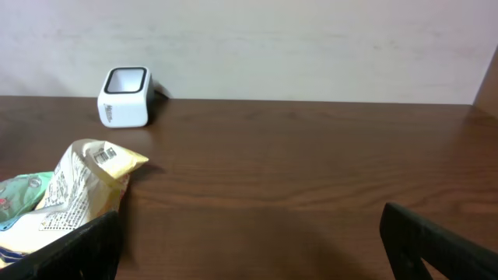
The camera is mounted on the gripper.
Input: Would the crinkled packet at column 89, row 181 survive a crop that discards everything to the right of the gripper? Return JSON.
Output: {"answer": "yes"}
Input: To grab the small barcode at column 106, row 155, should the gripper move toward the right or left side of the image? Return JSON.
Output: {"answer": "left"}
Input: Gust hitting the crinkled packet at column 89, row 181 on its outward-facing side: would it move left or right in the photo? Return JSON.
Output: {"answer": "right"}
